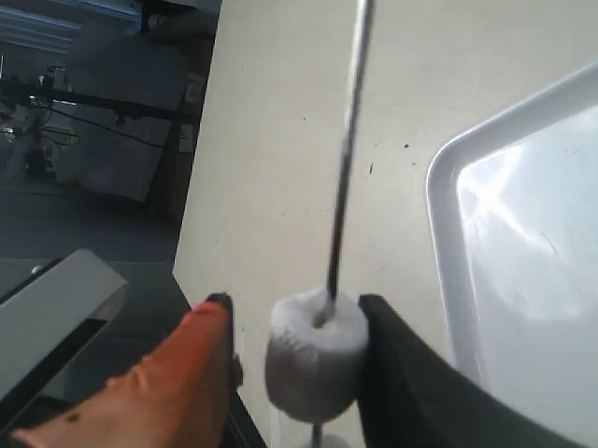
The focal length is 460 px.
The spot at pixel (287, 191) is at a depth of 509 mm.
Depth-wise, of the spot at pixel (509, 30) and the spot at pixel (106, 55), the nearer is the spot at pixel (509, 30).
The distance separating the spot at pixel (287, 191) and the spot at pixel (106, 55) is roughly 1670 mm.
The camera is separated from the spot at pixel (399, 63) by 362 mm.
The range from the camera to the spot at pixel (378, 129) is 375 mm.
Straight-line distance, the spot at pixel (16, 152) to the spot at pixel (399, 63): 2875 mm.
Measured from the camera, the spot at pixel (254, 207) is 588 mm away.
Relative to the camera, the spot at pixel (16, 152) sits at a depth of 2675 mm.
